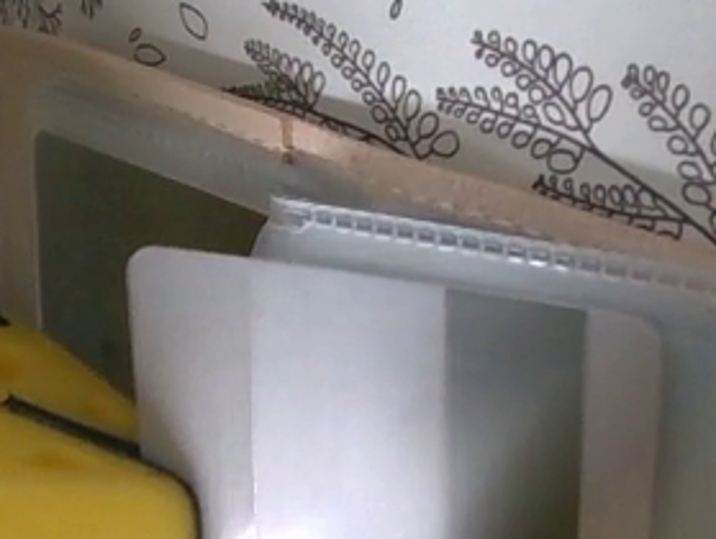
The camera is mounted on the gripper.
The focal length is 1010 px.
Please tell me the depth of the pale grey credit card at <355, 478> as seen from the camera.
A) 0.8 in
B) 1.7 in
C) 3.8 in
C
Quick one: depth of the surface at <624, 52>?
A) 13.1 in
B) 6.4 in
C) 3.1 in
C
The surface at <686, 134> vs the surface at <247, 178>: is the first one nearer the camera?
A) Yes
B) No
A
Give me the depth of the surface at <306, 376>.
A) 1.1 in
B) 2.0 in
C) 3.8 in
C
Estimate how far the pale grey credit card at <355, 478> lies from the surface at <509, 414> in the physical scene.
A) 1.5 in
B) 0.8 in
B
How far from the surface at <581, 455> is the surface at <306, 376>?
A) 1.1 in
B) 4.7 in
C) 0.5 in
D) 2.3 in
A
